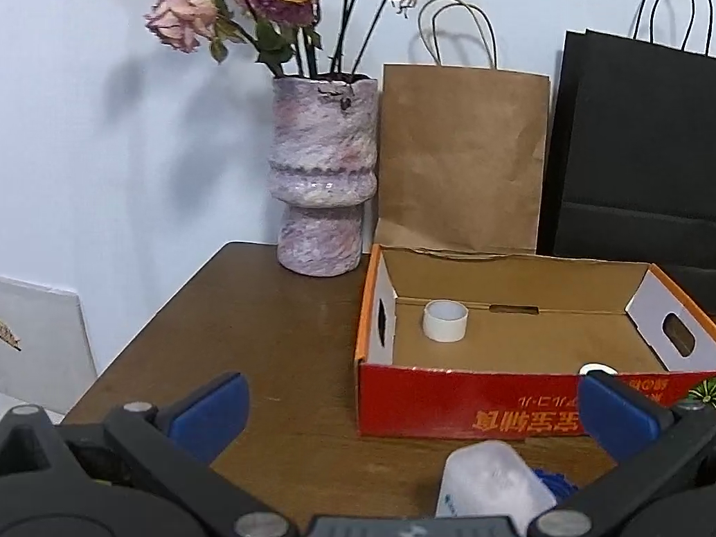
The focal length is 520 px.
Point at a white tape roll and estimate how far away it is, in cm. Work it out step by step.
Pixel: (446, 321)
Opposite edges: (422, 318), (467, 324)
Size in the image = sqrt((467 - 422)^2 + (324 - 318)^2) = 45 px
True size ≈ 4.5 cm
Depth = focal length * true size / size in the image = 520 * 4.5 / 45 = 52.0 cm
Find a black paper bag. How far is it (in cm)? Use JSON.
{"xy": [654, 153], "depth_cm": 55.0}
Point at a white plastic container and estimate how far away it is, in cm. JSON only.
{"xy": [491, 482], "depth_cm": 24.3}
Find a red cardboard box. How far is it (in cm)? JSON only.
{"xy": [418, 402], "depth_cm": 36.3}
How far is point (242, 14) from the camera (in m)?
0.545
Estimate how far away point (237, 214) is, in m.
0.734
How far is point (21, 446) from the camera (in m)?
0.070
